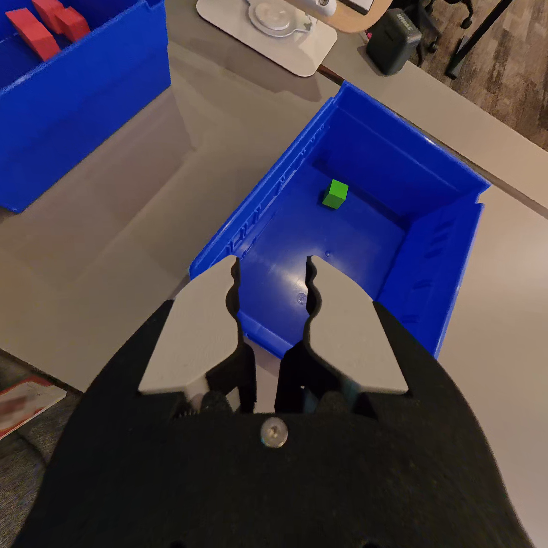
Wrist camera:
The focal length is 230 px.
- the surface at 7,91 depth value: 0.181 m
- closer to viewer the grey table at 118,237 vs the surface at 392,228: the grey table at 118,237
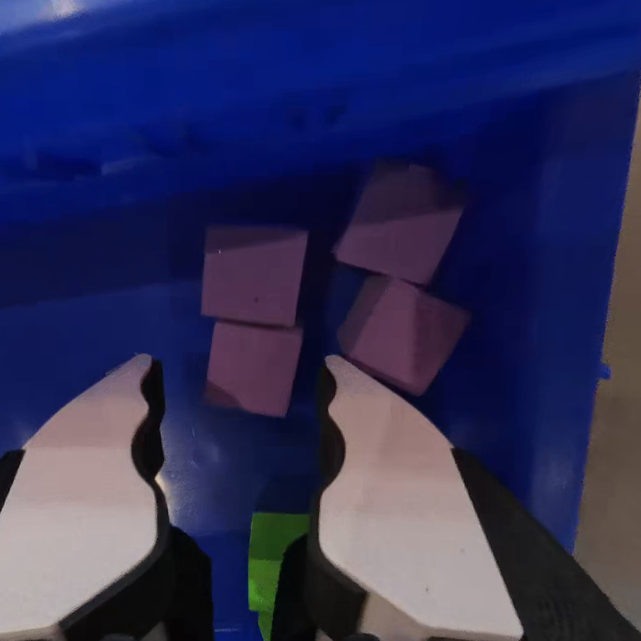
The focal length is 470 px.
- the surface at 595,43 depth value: 0.080 m
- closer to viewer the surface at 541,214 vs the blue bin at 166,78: the blue bin at 166,78
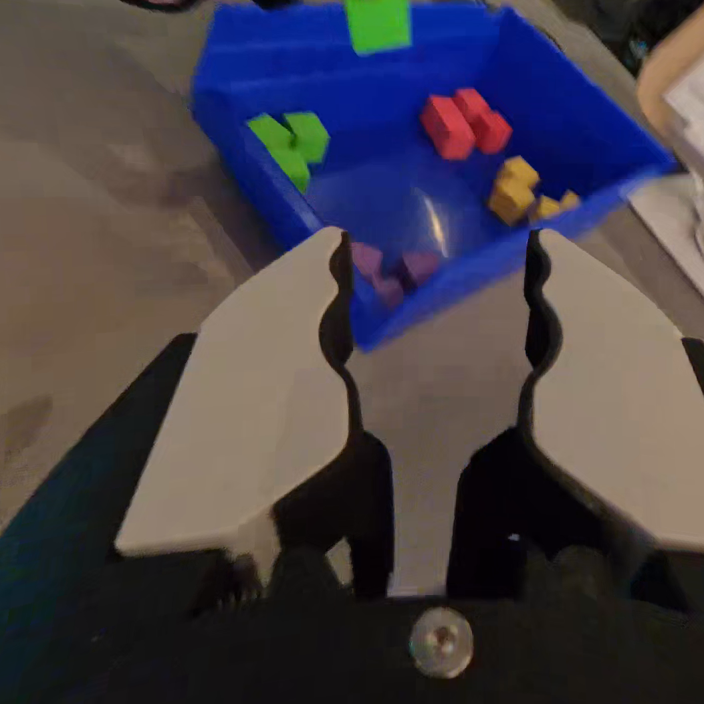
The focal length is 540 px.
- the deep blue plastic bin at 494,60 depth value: 0.468 m
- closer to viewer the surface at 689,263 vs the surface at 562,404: the surface at 562,404
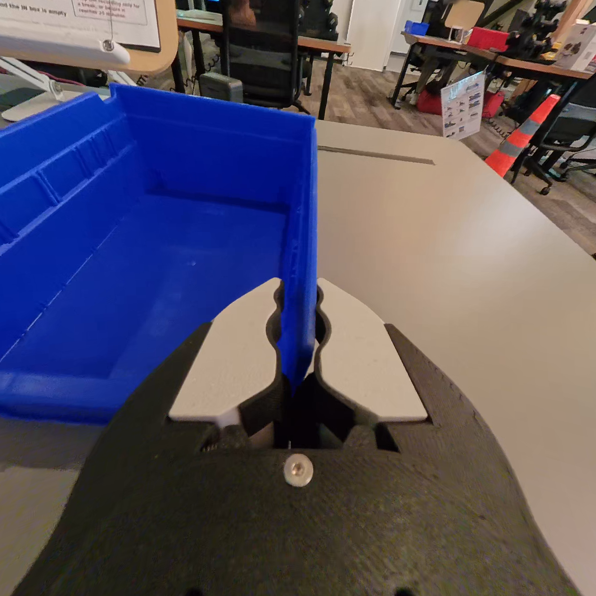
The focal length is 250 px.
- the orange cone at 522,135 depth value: 1.411 m
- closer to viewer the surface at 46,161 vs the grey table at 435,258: the surface at 46,161
